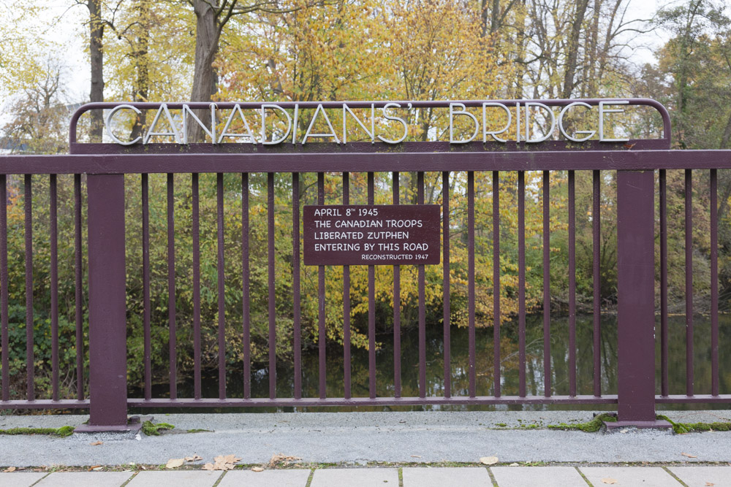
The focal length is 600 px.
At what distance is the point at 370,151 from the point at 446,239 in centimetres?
84

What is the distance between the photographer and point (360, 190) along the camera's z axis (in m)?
13.4

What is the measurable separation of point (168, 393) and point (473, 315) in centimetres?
914

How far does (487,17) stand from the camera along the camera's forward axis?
19.8 m

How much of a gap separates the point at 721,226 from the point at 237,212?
584 inches

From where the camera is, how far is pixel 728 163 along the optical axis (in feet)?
13.8

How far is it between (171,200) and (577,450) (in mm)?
3223

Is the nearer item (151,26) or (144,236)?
(144,236)

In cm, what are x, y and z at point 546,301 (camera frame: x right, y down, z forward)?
(130, 41, 432)

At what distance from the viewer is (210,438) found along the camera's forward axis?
4.16 meters

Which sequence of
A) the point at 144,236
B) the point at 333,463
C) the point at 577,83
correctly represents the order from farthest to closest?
1. the point at 577,83
2. the point at 144,236
3. the point at 333,463

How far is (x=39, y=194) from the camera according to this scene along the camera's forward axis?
10445mm

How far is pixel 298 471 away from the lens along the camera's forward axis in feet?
11.8

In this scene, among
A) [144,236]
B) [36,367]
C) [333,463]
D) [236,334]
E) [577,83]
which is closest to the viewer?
[333,463]

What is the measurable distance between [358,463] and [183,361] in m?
9.47

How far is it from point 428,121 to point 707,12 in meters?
13.0

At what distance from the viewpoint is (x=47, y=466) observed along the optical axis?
12.3 ft

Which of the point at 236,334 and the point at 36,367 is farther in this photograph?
the point at 236,334

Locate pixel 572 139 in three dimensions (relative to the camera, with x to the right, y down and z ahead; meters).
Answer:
(1.44, -0.73, 4.20)

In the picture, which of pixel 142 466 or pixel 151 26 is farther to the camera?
pixel 151 26

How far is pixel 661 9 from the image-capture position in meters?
20.5

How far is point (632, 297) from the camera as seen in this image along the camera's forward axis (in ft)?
13.9

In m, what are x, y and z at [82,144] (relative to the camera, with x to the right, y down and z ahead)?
(-2.01, -0.70, 4.29)
